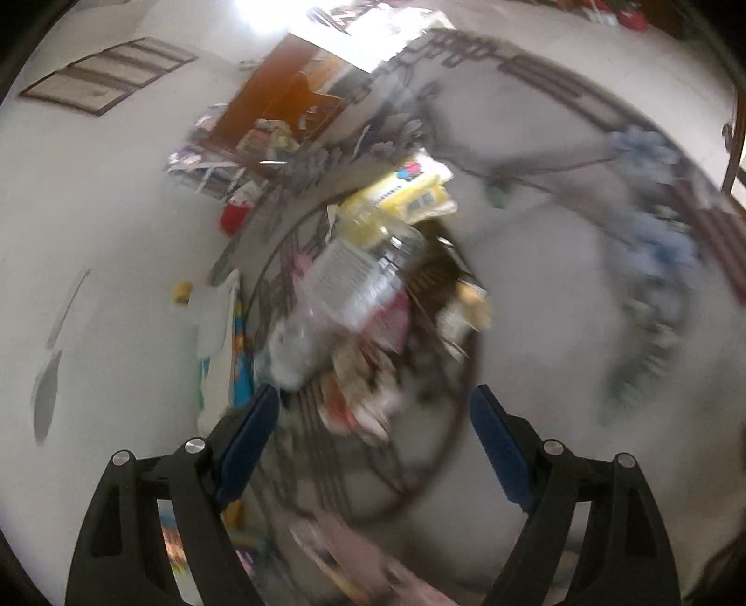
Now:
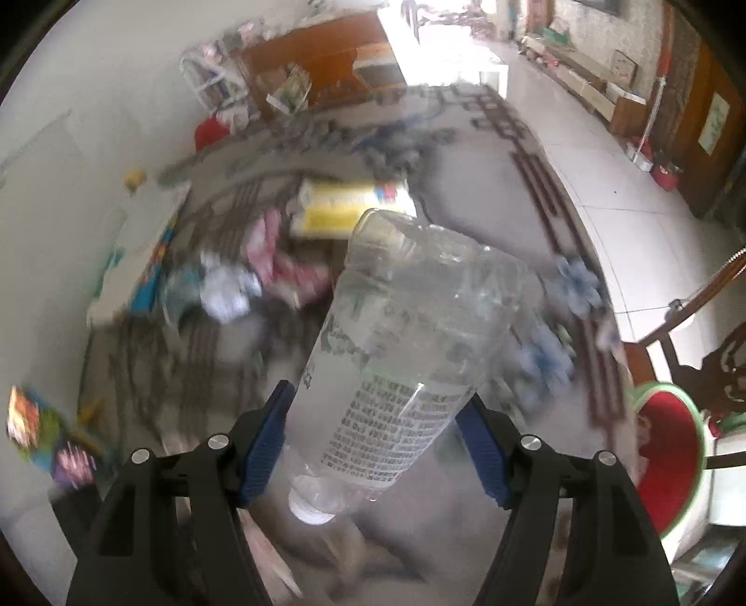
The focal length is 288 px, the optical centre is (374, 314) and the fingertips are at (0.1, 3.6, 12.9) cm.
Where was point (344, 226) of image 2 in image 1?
[389, 225]
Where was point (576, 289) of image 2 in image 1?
[647, 156]
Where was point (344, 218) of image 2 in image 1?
[388, 215]
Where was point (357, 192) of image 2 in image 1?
[383, 186]
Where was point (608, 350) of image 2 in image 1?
[714, 206]
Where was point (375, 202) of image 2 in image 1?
[404, 184]
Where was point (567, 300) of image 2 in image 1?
[647, 172]
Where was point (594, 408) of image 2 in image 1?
[733, 280]
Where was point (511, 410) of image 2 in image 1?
[658, 331]
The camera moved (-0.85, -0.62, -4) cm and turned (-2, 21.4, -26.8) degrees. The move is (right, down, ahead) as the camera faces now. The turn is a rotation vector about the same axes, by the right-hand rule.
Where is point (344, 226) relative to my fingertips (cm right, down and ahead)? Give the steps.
Match in image 1: (389, 225)
Lens distortion: too large to triangulate
Depth by eye ~ 28.4 cm
Right of the camera ~ -3.1 cm
Down from the camera ~ -9.0 cm
Offset = (right, down, depth) - fingertips = (-3.1, -9.0, 28.4) - (0.1, 3.6, 12.9) = (-3.2, -12.6, 15.5) cm
Is that point where the fingertips would close? no
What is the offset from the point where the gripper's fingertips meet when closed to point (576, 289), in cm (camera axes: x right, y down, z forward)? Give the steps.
Match in image 1: (647, 156)
Lens distortion: too large to triangulate
Depth by eye ~ 22.9 cm
Right of the camera ~ 19.8 cm
Down from the camera ~ -2.5 cm
Offset = (right, down, depth) - fingertips = (19.8, -2.5, 22.9) - (0.1, 3.6, 12.9) = (19.7, -6.1, 10.0) cm
Is that point where the fingertips would close? no
